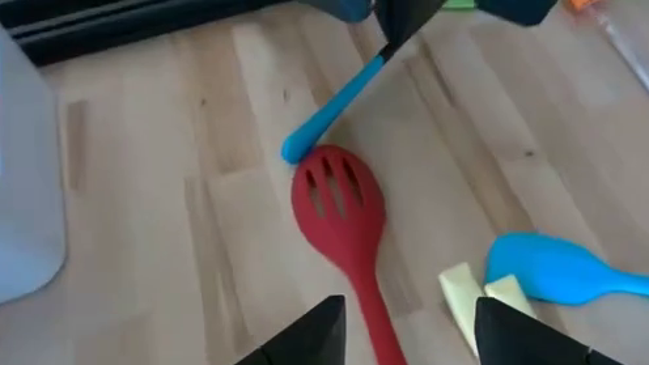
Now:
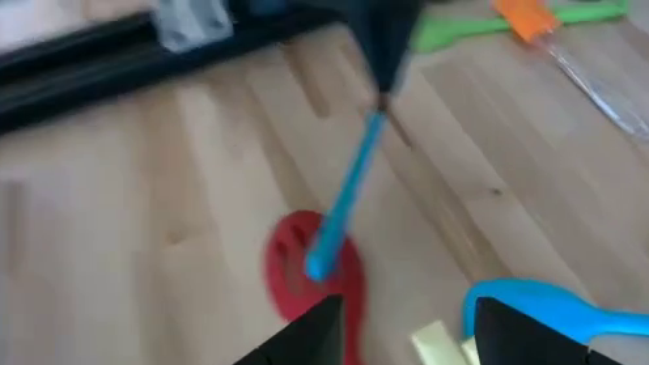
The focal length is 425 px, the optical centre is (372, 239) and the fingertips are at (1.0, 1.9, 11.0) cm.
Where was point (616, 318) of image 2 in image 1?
[628, 278]
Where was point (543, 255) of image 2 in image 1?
[568, 216]
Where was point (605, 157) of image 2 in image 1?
[639, 130]
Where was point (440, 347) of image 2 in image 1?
[464, 288]
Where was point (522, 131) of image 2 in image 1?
[562, 98]
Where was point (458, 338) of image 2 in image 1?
[482, 282]
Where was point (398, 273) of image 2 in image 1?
[426, 215]
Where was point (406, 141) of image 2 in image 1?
[448, 98]
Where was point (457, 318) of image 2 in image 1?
[482, 264]
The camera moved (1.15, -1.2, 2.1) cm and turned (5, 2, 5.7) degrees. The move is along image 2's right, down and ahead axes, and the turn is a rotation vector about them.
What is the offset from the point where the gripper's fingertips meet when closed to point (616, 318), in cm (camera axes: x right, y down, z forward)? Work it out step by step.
In image 1: (628, 278)
Lens distortion: small
Corrected for the turn = (628, 278) rotated by (-5, -2, -5.7) degrees = (615, 290)
Parallax in y = 290 - 318 = -28 px
Pixels from centre = 290 - 239 = 51 px
Depth = (focal length * move down - pixels from centre * move ahead) / parallax = (425 * (-1.2) - 51 * 2.1) / (-28) = (-510 - 107.1) / (-28) = -617.1 / (-28) = 22.0 cm
Right of the camera ~ 12.8 cm
Down from the camera ~ 4.1 cm
From the fingertips = (right, down, depth) - fingertips = (12.8, 4.1, 22.0) - (1.0, 1.9, 11.0) = (11.8, 2.2, 11.0) cm
Would closing now pinch that exact spot? no
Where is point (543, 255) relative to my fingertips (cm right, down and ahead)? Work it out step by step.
In image 1: (568, 216)
Lens distortion: small
Corrected for the turn = (568, 216) rotated by (-5, -2, -5.7) degrees = (548, 235)
Parallax in y = 235 - 255 = -20 px
Pixels from centre = 235 - 239 = -4 px
Depth = (focal length * move down - pixels from centre * move ahead) / parallax = (425 * (-1.2) - (-4) * 2.1) / (-20) = (-510 - (-8.4)) / (-20) = -501.6 / (-20) = 25.1 cm
Right of the camera = (x - centre x) * depth / focal length = (543 - 372) * 25.1 / 425 = 10.1 cm
Down from the camera = (y - centre y) * depth / focal length = (255 - 239) * 25.1 / 425 = 0.9 cm
From the fingertips = (right, down, depth) - fingertips = (10.1, 0.9, 25.1) - (1.0, 1.9, 11.0) = (9.1, -1.0, 14.1) cm
Would closing now pinch that exact spot? no
